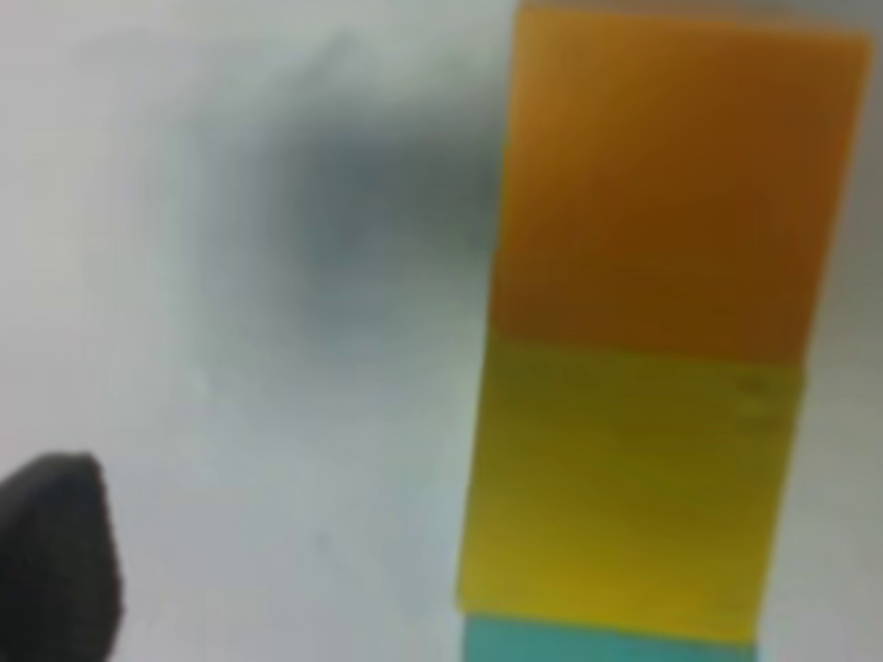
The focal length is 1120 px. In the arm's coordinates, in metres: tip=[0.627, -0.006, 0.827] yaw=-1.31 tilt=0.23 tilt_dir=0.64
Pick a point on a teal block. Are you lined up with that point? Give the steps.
Teal block: at (482, 629)
Where the gripper would land: (532, 435)
Gap right in the picture ≈ -0.006 m
Gap up in the picture ≈ -0.026 m
Picture right, in the arm's axes = (cos(yaw), sin(yaw)) = (cos(-1.31), sin(-1.31)) = (0.258, -0.966)
Picture up, in the arm's axes = (-sin(yaw), cos(yaw)) = (0.966, 0.258)
Move = gap right × picture right + gap up × picture up = -0.006 × (0.258, -0.966) + (-0.026) × (0.966, 0.258) = (-0.027, -0.001) m
New position = tip + move = (0.627, -0.006) + (-0.027, -0.001) = (0.600, -0.007) m
Length of the move = √((-0.027)² + (-0.001)²) = 0.027 m
Lined up (within 0.02 m)? 0.027 ≥ 0.02, so no
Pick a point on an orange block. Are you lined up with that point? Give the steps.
Orange block: at (677, 151)
Where the gripper would land: (532, 435)
Gap right in the picture ≈ 0.017 m
Gap up in the picture ≈ 0.036 m
Picture right, in the arm's axes = (cos(yaw), sin(yaw)) = (cos(-1.31), sin(-1.31)) = (0.258, -0.966)
Picture up, in the arm's axes = (-sin(yaw), cos(yaw)) = (0.966, 0.258)
Move = gap right × picture right + gap up × picture up = 0.017 × (0.258, -0.966) + 0.036 × (0.966, 0.258) = (0.039, -0.007) m
New position = tip + move = (0.627, -0.006) + (0.039, -0.007) = (0.666, -0.013) m
Length of the move = √(0.039² + (-0.007)²) = 0.040 m
Lined up (within 0.02 m)? 0.040 ≥ 0.02, so no
